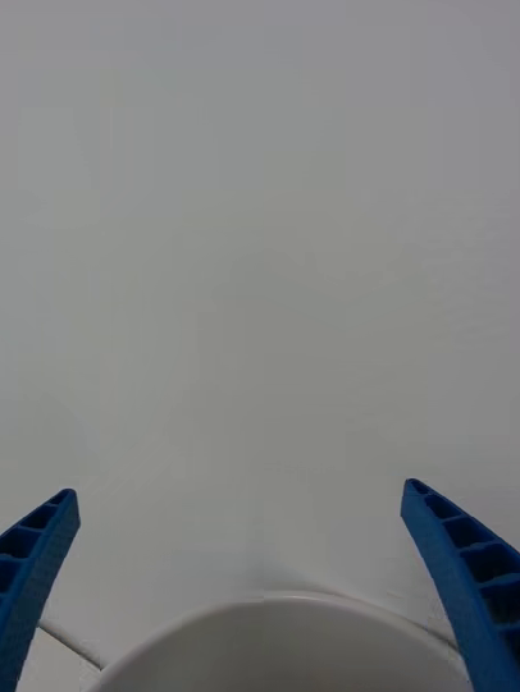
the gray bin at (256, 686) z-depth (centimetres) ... 27
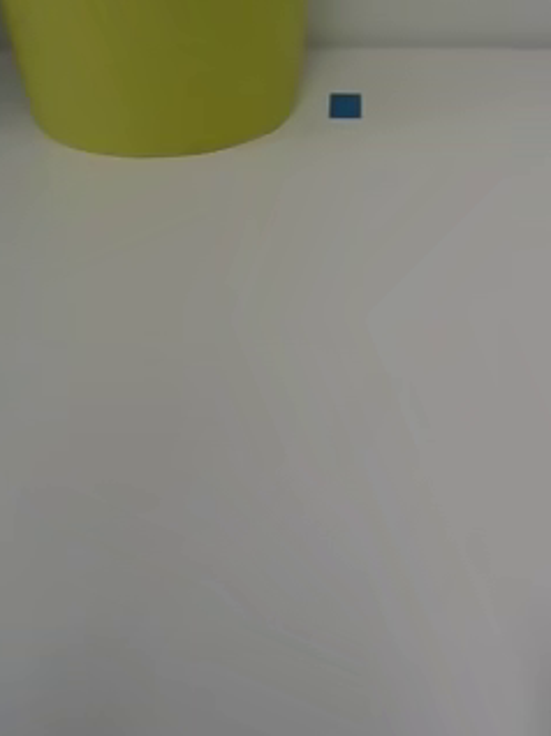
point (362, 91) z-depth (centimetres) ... 55
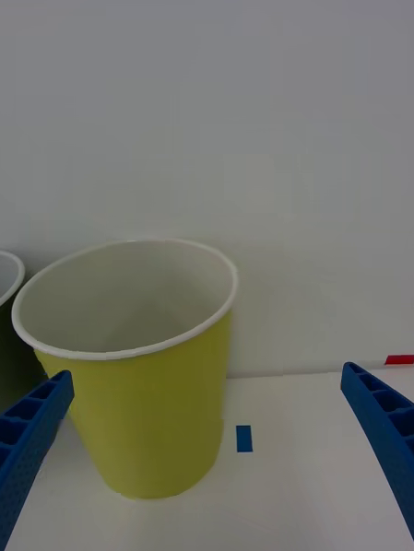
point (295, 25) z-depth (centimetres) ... 33
